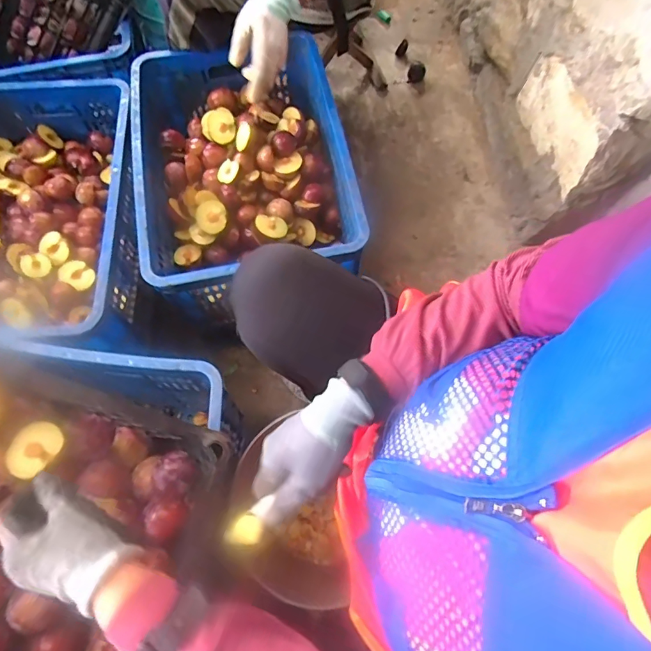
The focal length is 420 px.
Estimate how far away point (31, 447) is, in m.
0.45
